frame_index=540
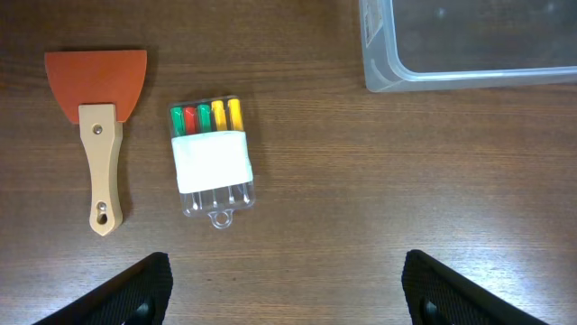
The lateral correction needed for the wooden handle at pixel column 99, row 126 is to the left.
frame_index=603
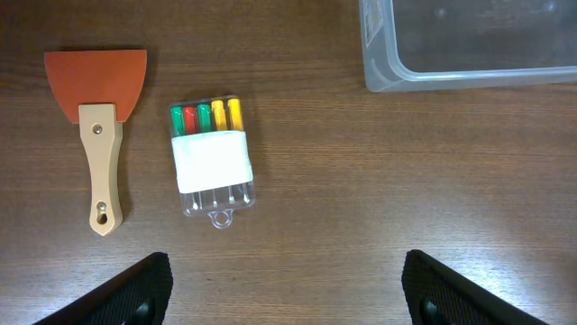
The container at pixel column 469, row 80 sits 22.7 cm from the gripper's fingertips.
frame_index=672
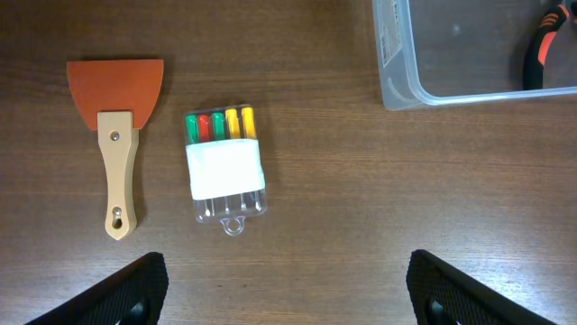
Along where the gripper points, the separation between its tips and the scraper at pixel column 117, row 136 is 20.5 cm.
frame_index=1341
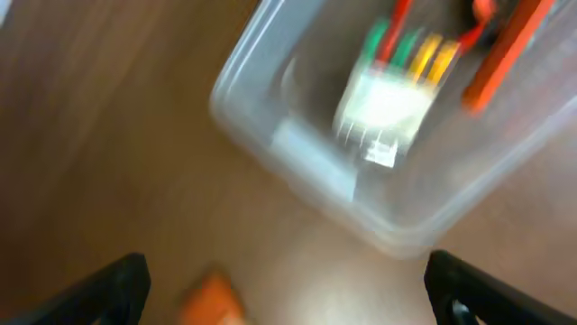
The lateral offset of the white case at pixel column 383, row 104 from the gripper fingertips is 7.7 cm to the right.
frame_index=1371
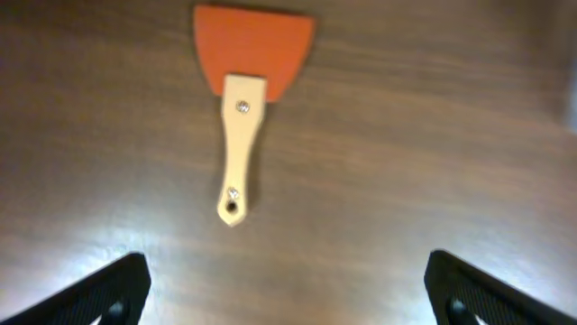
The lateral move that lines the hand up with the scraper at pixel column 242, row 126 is 3.9 cm to the left.
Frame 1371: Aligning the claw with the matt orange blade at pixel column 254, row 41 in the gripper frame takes 2.8 cm to the left and 5.7 cm up.
